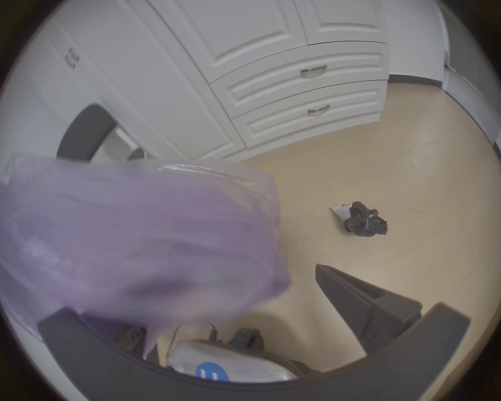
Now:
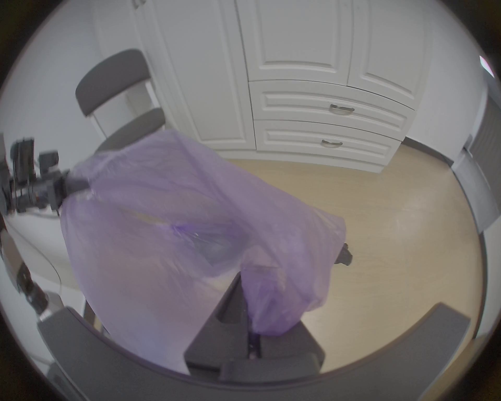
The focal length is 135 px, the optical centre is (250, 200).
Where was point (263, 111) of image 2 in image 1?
[236, 107]
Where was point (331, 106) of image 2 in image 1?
[302, 72]
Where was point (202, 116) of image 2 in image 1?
[180, 137]
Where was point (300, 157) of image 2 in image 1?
[293, 136]
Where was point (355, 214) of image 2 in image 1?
[372, 173]
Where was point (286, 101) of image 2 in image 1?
[254, 87]
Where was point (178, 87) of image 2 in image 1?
[146, 121]
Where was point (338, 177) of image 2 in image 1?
[340, 141]
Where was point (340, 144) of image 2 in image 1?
[327, 107]
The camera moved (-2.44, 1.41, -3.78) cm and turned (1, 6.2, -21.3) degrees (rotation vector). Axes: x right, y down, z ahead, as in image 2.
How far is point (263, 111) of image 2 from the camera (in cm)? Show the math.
Match in image 1: (236, 107)
Lens distortion: too large to triangulate
Depth ≈ 54.6 cm
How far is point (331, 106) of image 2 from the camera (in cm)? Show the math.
Match in image 1: (302, 72)
Lens distortion: too large to triangulate
Depth ≈ 44.2 cm
